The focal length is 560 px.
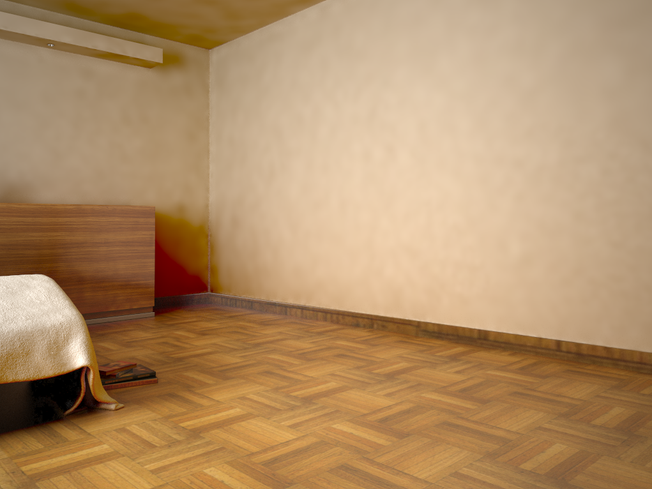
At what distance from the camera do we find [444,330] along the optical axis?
11.7 ft

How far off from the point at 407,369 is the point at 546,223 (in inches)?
43.2

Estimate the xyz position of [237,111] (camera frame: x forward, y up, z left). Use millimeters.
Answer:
(5116, 1226, 819)

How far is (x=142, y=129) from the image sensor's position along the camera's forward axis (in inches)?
196

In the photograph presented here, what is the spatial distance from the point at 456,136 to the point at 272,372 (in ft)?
5.86

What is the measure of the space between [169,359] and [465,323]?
172 cm

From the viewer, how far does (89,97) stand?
4.64 meters

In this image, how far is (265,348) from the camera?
337cm

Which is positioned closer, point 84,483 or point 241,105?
point 84,483

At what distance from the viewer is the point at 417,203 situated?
3.68 metres

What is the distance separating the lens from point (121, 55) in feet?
15.1

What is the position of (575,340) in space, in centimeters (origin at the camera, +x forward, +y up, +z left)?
(298, -50, -130)

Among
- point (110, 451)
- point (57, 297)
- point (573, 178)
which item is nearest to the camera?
point (110, 451)

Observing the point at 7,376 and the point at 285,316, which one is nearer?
the point at 7,376

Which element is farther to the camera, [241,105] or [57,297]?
[241,105]

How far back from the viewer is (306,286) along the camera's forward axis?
14.7ft

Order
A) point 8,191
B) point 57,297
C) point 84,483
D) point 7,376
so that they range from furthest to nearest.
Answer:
point 8,191 → point 57,297 → point 7,376 → point 84,483

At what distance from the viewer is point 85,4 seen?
4.26 m

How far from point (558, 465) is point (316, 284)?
2808mm

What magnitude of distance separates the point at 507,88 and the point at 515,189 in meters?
0.59

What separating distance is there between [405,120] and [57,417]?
8.63 feet

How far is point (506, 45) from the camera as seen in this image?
318cm

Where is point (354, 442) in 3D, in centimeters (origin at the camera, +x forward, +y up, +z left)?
(191, -64, -9)
